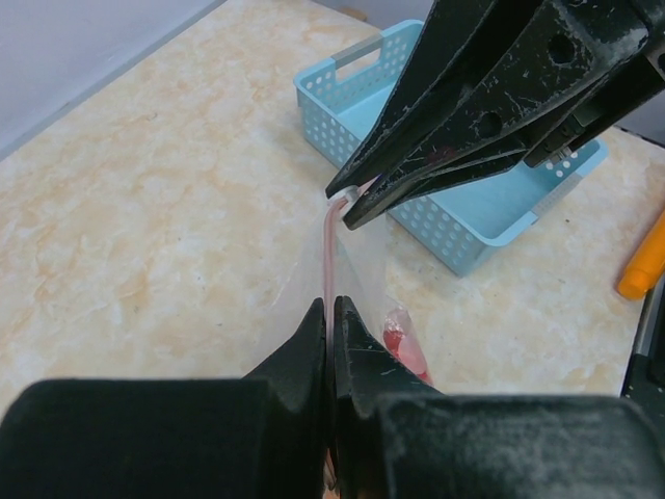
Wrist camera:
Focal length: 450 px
Can you tell me which is farther away, pixel (543, 139) or pixel (27, 296)?
pixel (27, 296)
Is pixel (452, 57) out past 300 millimeters from the camera? Return a boolean.
false
Out of pixel (543, 24) and pixel (497, 185), which one is the farther away?
pixel (497, 185)
What is the depth value of pixel (416, 253)?
around 492 millimeters
Depth to pixel (129, 207), please.
around 500 millimeters
Q: distance between pixel (129, 207) and pixel (543, 139)?
around 455 millimeters
